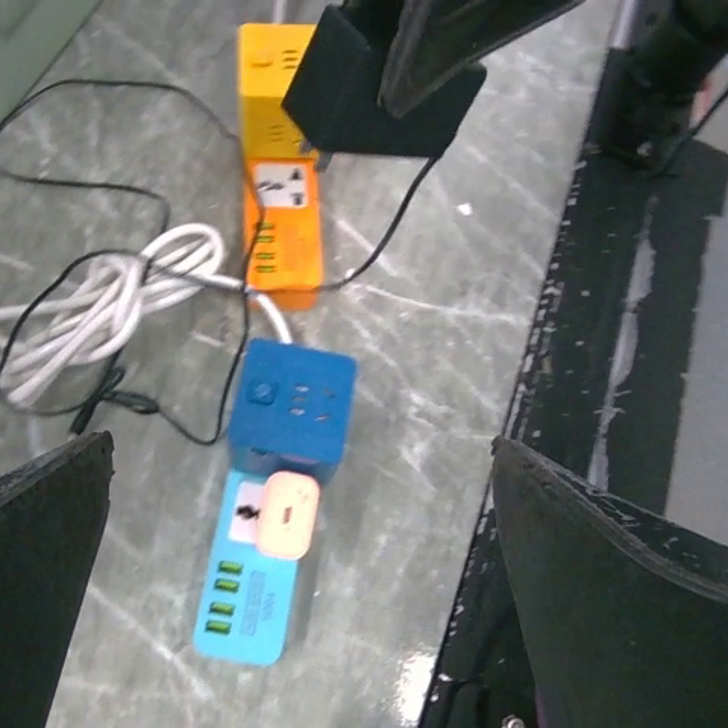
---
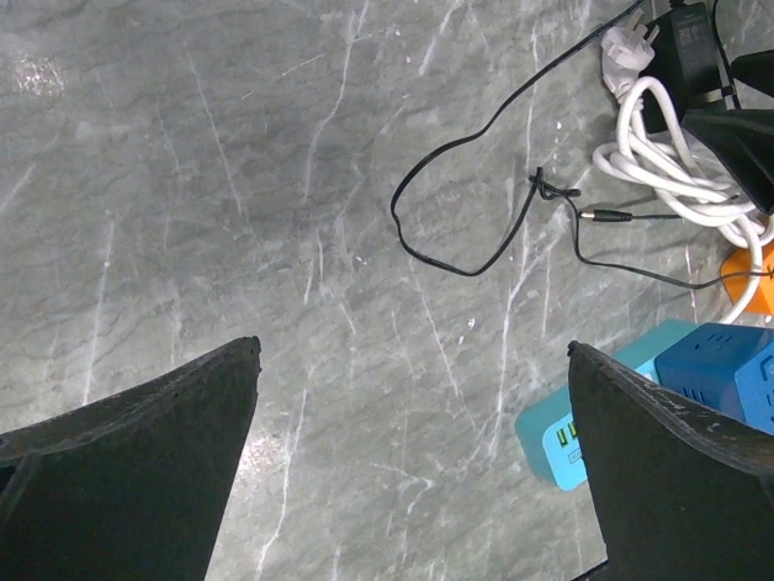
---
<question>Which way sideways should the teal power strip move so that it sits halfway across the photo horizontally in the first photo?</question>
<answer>right</answer>
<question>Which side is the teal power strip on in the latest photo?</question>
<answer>right</answer>
